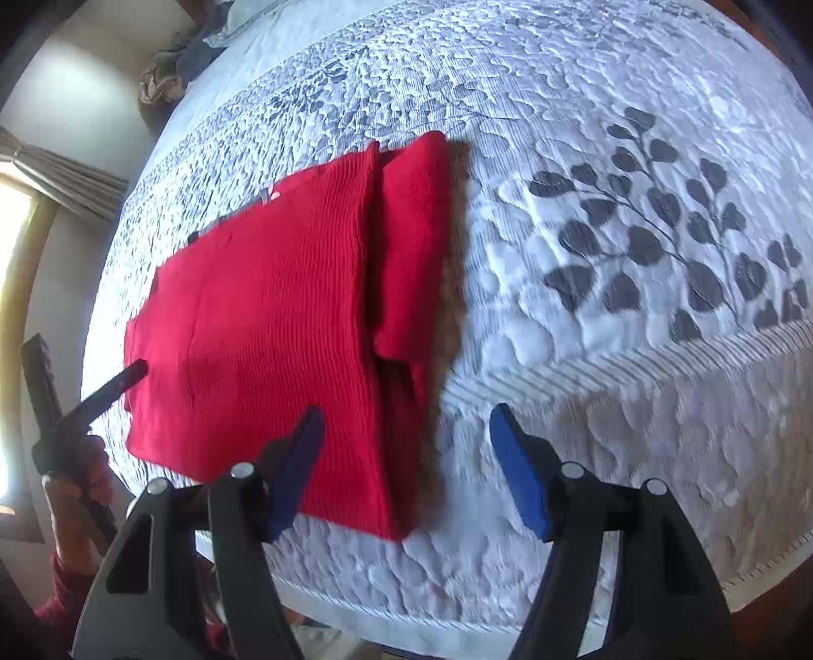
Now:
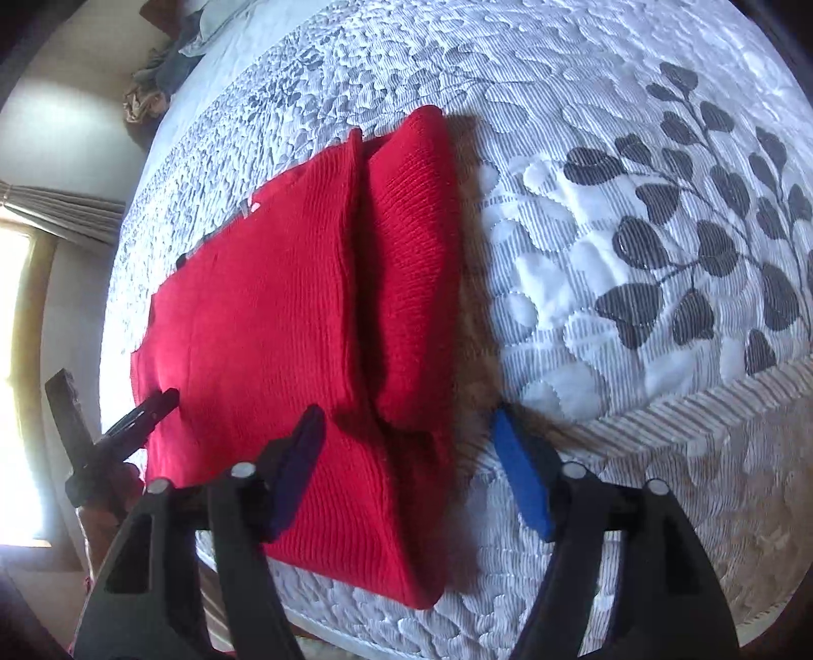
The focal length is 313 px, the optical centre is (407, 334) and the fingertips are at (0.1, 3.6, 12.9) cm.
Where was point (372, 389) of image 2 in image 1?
[372, 337]
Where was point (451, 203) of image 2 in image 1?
[444, 206]
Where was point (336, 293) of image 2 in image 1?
[350, 270]
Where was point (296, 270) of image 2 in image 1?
[314, 251]
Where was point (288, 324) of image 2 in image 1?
[303, 293]
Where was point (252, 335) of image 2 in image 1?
[263, 304]
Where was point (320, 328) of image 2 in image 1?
[333, 294]
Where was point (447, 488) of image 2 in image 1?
[421, 426]
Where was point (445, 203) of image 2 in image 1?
[440, 205]
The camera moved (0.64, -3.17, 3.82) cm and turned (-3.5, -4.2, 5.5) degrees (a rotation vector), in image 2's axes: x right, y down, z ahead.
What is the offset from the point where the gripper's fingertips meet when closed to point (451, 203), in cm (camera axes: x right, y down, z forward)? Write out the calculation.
Same point in image 1: (444, 206)
Lens distortion: too large to triangulate
Depth ≈ 12.1 cm
Right of the camera ≈ 1.8 cm
Down from the camera ≈ -5.4 cm
From the fingertips = (right, down, depth) - fingertips = (1.8, -5.4, 12.1) - (0.1, 3.6, 12.9) = (1.7, -9.0, -0.8) cm
Between the fingers? no
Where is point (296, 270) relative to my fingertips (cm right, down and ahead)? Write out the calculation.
Same point in image 1: (314, 251)
Lens distortion: small
With the camera's turn undone = (314, 251) rotated by (3.5, 4.2, -5.5) degrees = (329, 240)
Shift in x = 329 - 296 = 33 px
Pixels from centre = 329 - 407 = -78 px
Depth = (focal length × move right - pixels from centre × move ahead) / shift = (313 × 0.64 - (-78) × 3.82) / 33 = (200.32 - (-297.96)) / 33 = 498.28 / 33 = 15.1 cm
Right of the camera ≈ -5.7 cm
Down from the camera ≈ -3.2 cm
From the fingertips = (right, down, depth) - fingertips = (-5.7, -3.2, 15.1) - (0.1, 3.6, 12.9) = (-5.8, -6.8, 2.2) cm
Between the fingers? no
